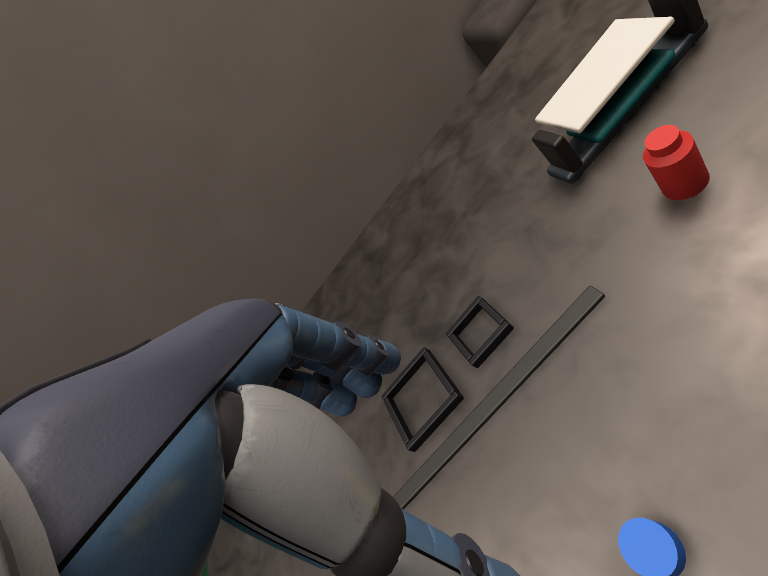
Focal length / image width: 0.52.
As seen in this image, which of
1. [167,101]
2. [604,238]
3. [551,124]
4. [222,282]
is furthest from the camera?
[222,282]

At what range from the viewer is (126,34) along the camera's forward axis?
1079 millimetres

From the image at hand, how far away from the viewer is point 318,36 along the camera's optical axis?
1.234 m

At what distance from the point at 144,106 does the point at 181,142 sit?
0.417 feet

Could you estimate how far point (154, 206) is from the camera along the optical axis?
1.305m

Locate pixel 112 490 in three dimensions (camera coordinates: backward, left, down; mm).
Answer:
(-52, 35, 26)

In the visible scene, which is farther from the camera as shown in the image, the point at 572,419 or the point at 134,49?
the point at 134,49

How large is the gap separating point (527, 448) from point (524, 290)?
0.162 meters

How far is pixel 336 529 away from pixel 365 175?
149.8 cm

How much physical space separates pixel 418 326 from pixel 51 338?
4.782 ft

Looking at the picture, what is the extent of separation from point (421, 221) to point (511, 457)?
37.5 centimetres

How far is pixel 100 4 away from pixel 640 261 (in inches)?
53.05

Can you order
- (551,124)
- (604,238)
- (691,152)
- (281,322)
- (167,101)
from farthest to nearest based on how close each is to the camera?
(167,101) > (551,124) > (604,238) > (691,152) > (281,322)

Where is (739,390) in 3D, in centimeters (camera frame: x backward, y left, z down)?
(-28.0, -24.3, 7.0)

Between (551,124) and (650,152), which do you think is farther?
(551,124)

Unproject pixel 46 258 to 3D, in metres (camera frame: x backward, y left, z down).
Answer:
(-1.270, 1.046, -0.091)

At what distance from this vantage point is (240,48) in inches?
46.48

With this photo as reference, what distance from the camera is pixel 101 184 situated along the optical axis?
1225mm

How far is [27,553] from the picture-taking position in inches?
1.63

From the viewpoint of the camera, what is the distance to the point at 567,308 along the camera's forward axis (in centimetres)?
39.8

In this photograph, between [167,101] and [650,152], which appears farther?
[167,101]

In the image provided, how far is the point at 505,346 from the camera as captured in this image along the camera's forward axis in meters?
0.431

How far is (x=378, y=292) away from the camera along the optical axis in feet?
2.105
